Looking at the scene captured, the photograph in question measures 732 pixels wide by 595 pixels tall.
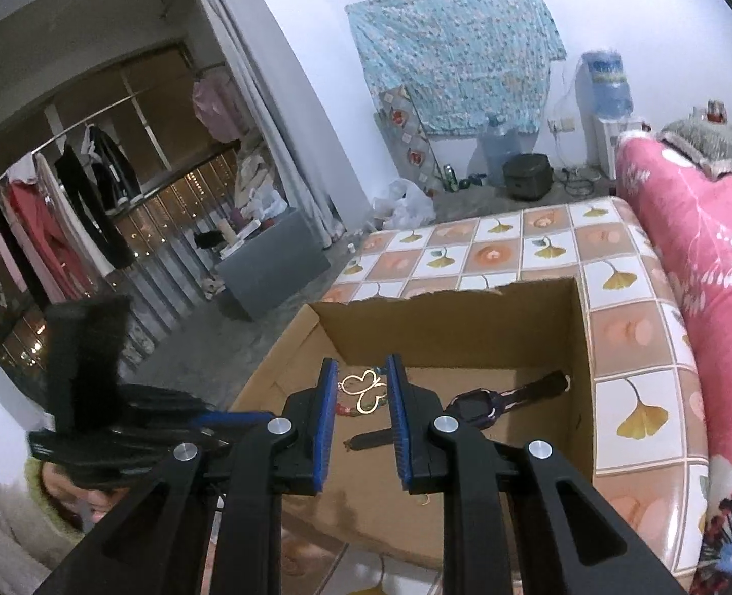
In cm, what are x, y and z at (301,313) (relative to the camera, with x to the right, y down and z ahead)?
(-7.5, 1.9, 35.9)

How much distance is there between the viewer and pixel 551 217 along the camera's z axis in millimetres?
485

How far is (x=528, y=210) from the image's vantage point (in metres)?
0.547

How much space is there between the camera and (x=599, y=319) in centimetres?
28.2

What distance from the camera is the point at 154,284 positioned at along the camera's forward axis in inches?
82.40

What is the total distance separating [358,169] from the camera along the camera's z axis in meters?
1.772

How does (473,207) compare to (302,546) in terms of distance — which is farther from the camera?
(473,207)

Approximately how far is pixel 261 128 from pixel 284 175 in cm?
33.7

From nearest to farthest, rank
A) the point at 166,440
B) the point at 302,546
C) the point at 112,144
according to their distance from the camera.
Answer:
the point at 166,440 < the point at 302,546 < the point at 112,144

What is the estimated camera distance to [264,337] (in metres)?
1.515

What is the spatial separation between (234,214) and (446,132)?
57.24 inches

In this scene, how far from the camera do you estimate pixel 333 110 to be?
1.578 meters

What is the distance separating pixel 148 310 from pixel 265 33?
2.146 m

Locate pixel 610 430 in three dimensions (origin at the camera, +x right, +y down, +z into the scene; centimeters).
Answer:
(21.3, 11.7, 19.0)

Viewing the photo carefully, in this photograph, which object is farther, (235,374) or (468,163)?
(468,163)

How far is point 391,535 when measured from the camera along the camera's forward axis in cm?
21.6

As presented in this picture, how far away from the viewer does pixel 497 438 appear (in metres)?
0.251

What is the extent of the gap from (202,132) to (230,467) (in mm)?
3118

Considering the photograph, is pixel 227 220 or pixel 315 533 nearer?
pixel 315 533

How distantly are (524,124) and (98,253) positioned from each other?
2626mm

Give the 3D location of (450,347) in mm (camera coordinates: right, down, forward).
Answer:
(91, 54, 322)

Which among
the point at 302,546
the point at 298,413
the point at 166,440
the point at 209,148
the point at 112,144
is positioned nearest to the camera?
the point at 298,413

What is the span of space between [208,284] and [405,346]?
7.912ft
